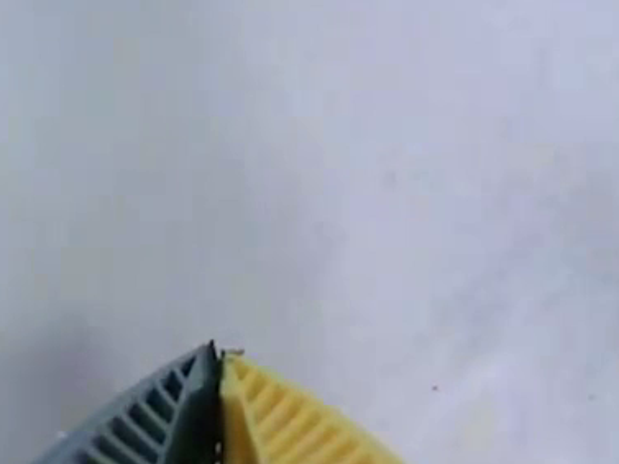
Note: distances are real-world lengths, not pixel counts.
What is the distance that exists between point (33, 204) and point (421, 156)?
0.088m

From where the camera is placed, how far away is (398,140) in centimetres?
16.8

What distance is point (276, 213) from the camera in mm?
164

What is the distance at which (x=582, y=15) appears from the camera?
17.5cm

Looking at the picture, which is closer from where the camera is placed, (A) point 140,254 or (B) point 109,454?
(B) point 109,454

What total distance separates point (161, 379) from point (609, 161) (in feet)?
0.354

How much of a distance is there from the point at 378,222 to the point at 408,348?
0.028m

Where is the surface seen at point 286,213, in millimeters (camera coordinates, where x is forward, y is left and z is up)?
(164, 5, 4)

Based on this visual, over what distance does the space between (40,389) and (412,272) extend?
8.4 cm

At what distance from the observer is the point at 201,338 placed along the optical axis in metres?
0.157

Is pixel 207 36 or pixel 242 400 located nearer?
pixel 242 400

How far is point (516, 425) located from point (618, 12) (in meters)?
0.096

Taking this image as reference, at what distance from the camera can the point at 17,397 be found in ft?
0.510

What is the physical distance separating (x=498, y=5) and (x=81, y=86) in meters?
0.099

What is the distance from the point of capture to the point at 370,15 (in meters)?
0.176

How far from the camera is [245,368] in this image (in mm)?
121

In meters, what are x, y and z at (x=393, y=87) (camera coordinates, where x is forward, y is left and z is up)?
(0.171, -0.019, 0.033)

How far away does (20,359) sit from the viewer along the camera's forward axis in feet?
0.517

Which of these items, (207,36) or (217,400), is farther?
(207,36)

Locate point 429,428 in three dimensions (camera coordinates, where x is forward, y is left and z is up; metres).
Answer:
(0.151, -0.024, -0.040)

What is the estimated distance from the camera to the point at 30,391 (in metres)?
0.156
